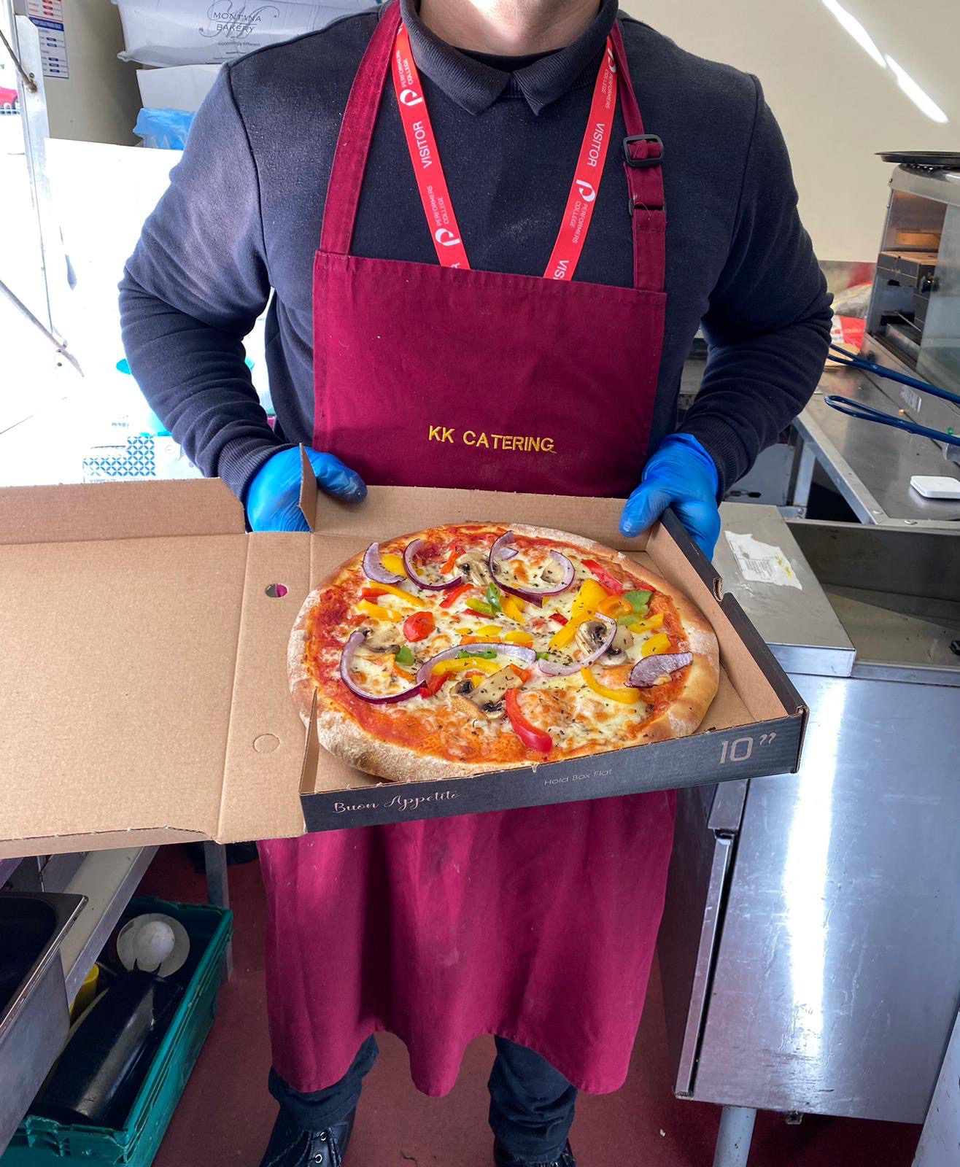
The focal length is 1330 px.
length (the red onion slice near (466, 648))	0.073 metres
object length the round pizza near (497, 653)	0.259 metres
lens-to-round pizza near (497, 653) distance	0.821 metres
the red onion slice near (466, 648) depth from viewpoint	0.815 metres
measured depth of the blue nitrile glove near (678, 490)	0.833 metres
